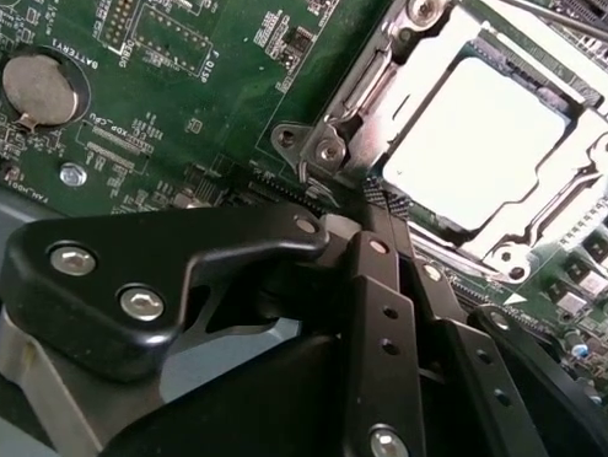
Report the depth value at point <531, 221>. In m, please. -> 0.154m
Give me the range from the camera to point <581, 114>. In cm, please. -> 13.4cm
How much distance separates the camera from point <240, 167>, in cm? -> 15.6cm
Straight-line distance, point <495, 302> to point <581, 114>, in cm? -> 7.4cm
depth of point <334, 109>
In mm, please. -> 139mm
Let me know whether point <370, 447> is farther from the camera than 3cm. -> yes
